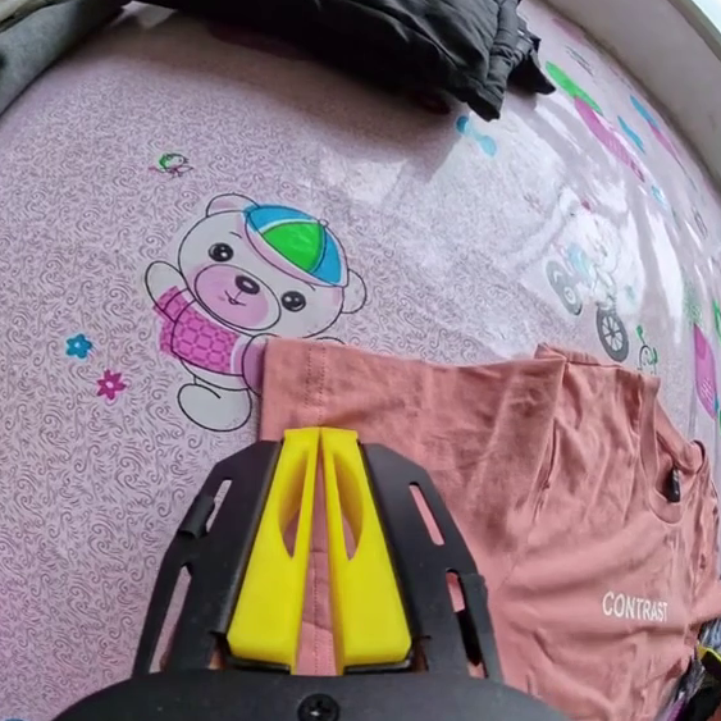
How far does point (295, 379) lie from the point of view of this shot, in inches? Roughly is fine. 10 inches
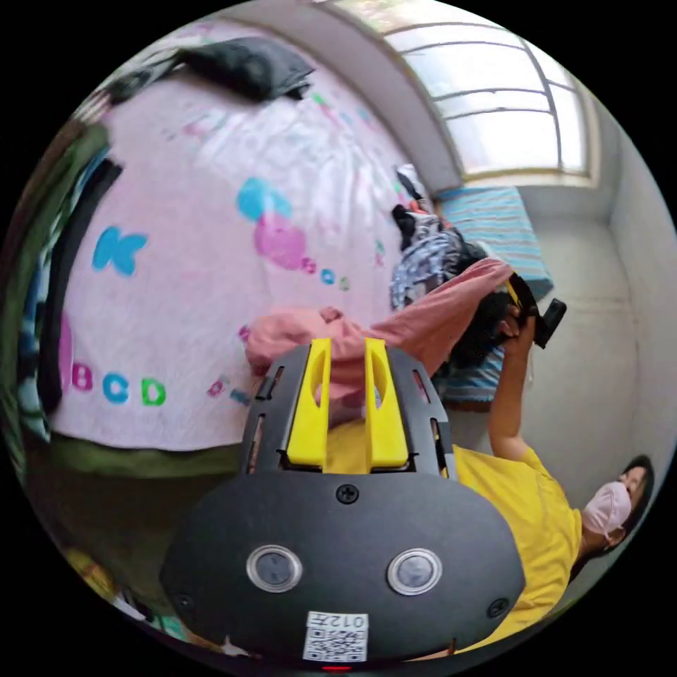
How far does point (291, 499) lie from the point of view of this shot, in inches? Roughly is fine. 2 inches
